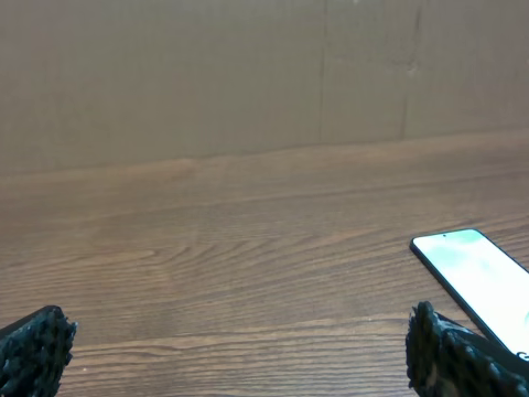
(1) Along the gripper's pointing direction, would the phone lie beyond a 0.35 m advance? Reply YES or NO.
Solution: NO
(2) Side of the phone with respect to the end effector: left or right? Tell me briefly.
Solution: The phone lies to the gripper's right.
